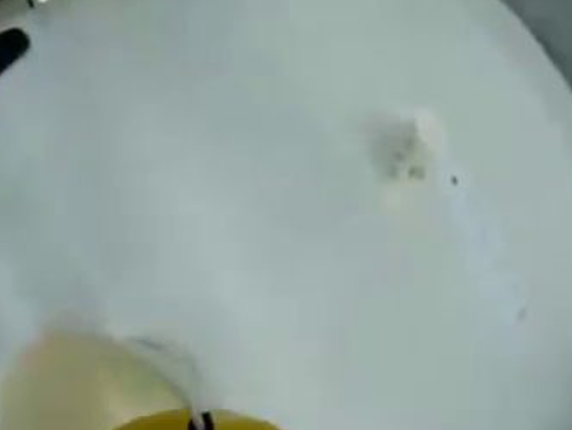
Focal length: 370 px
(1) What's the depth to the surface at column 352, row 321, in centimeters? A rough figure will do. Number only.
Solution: 35
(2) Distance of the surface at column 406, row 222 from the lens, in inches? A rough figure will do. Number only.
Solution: 16
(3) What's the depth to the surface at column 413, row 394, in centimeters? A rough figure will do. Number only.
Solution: 34
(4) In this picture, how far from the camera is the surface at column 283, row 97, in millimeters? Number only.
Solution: 410
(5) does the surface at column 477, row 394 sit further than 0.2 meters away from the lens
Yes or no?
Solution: yes
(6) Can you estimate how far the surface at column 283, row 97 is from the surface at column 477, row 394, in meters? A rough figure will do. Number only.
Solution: 0.41
